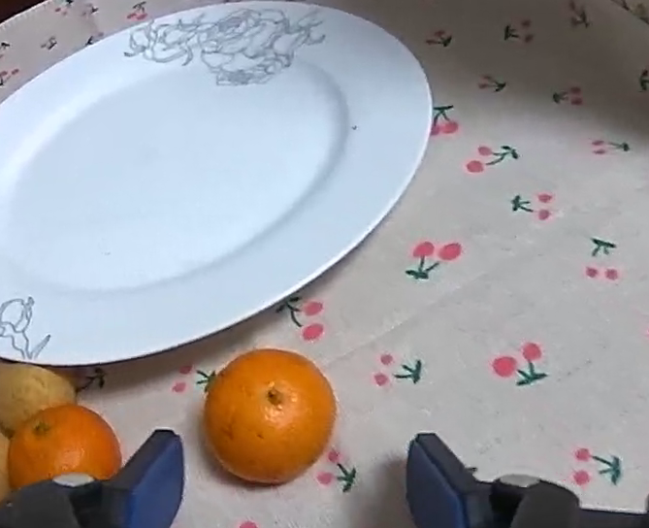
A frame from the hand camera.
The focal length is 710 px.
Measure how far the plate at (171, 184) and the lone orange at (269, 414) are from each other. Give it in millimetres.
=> 122
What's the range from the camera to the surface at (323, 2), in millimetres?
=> 334
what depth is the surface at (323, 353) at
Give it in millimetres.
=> 203
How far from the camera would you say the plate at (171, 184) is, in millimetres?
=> 261
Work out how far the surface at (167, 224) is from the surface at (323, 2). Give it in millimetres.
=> 152
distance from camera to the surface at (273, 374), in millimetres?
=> 173
